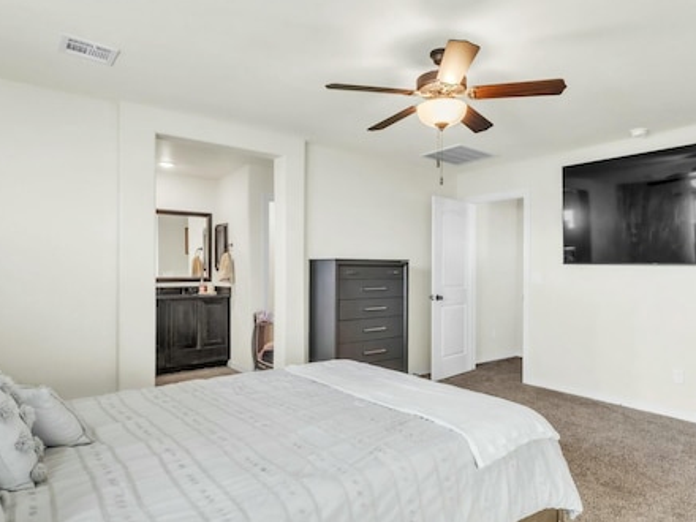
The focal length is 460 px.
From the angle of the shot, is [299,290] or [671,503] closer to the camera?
[671,503]

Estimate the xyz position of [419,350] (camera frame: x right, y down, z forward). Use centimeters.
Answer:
(84, 103, 522)

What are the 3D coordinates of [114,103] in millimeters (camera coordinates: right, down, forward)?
(-1619, -1101, 3480)

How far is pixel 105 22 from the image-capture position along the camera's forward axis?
2.41 meters

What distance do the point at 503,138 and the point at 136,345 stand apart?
341cm

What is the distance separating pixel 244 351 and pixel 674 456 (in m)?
4.29

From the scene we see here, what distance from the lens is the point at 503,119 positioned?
3.53 metres

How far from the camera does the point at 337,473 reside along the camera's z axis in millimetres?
1371

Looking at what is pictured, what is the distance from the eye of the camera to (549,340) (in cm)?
457

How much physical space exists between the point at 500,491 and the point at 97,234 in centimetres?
307

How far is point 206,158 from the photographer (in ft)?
17.1

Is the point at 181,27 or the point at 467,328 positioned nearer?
the point at 181,27

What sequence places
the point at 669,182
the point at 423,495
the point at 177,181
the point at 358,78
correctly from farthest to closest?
1. the point at 177,181
2. the point at 669,182
3. the point at 358,78
4. the point at 423,495

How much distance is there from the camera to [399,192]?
511 centimetres

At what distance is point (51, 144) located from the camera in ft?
10.8

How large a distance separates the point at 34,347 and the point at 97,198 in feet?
3.47

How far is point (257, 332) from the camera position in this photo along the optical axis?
524 cm

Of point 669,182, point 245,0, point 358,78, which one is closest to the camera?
point 245,0

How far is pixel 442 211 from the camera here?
5.17 metres

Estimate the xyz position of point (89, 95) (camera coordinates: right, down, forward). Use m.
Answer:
(-1.74, -1.12, 3.38)

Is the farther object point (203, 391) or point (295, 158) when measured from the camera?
point (295, 158)

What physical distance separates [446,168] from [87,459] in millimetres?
4580

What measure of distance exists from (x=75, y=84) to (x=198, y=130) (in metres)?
0.81
